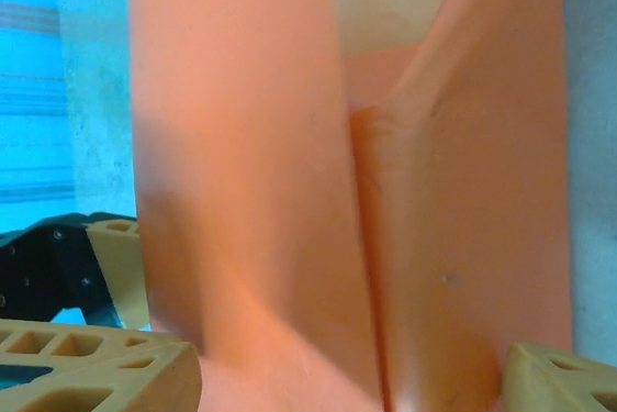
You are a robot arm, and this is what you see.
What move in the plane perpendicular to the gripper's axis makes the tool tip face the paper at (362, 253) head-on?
Right 0.1 inches, then up 0.9 inches
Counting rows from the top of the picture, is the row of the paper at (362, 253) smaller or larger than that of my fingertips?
Smaller
